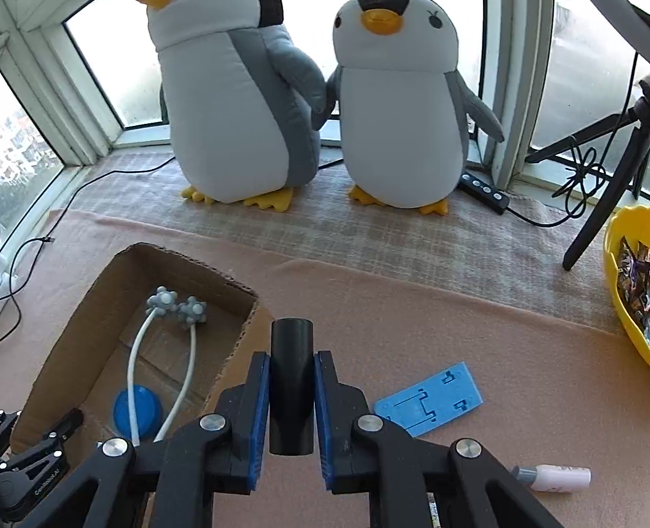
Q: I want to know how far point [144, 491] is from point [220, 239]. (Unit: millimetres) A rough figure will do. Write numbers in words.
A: Three hundred four millimetres.
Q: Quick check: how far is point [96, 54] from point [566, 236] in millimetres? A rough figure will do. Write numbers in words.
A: Seven hundred fifty-four millimetres.
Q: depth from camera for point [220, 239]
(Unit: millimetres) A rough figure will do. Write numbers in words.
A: Three hundred forty millimetres.
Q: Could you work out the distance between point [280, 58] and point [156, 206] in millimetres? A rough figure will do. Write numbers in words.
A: Two hundred sixty-seven millimetres.
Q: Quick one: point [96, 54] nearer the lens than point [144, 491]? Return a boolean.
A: False
